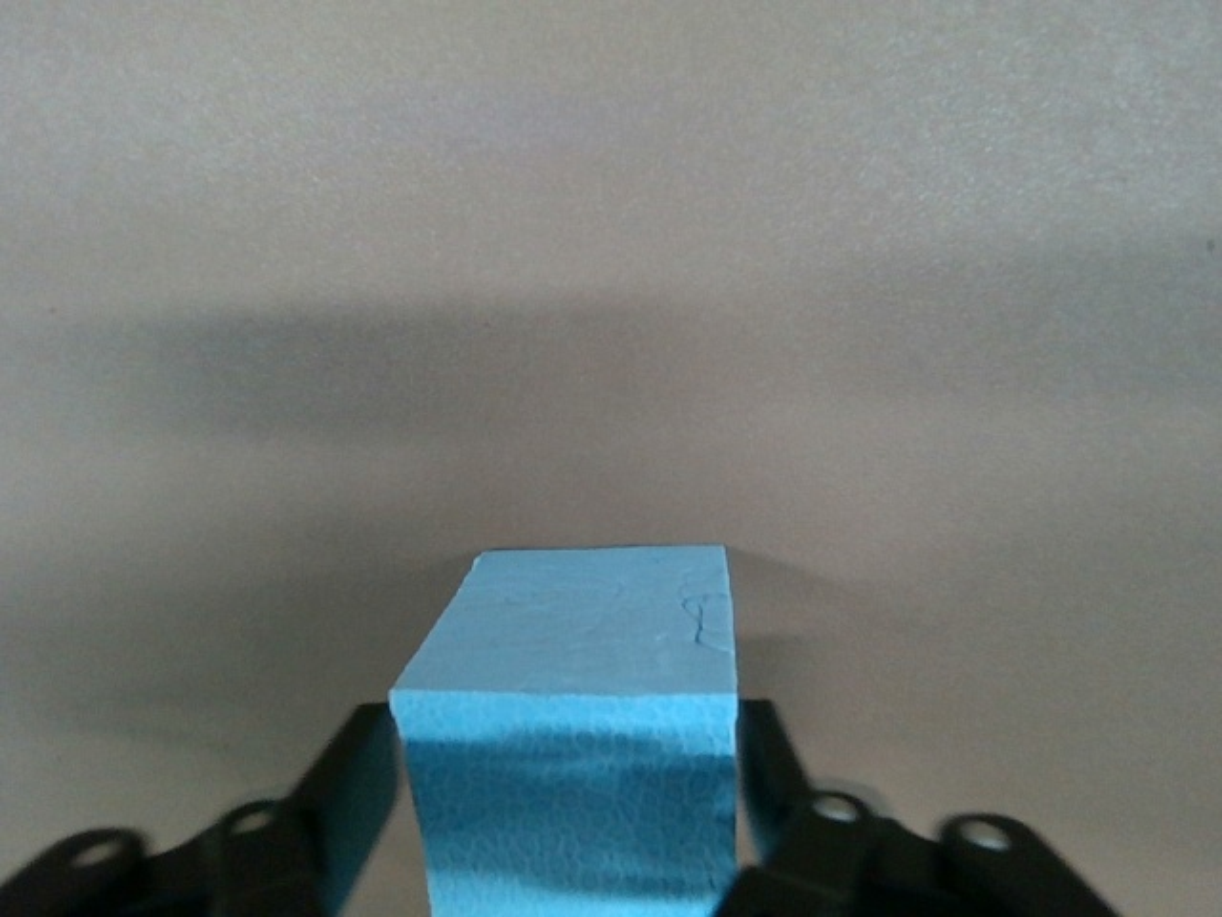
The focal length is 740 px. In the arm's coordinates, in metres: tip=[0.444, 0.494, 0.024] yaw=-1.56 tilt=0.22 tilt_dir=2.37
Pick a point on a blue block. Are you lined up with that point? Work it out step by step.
Blue block: pixel (566, 702)
Spot straight below the gripper: (567, 730)
Error right in the picture ≈ 0.006 m
Error up in the picture ≈ 0.028 m
Picture right, in the arm's axes = (cos(yaw), sin(yaw)) = (cos(-1.56), sin(-1.56)) = (0.011, -1.000)
Picture up, in the arm's axes = (-sin(yaw), cos(yaw)) = (1.000, 0.011)
Move = error right · picture right + error up · picture up = 0.006 · (0.011, -1.000) + 0.028 · (1.000, 0.011) = (0.028, -0.006) m
New position = tip + move = (0.444, 0.494) + (0.028, -0.006) = (0.472, 0.488) m
Distance to move = √(0.028² + (-0.006)²) = 0.029 m
Lined up (within 0.02 m)? 0.029 ≥ 0.02, so no
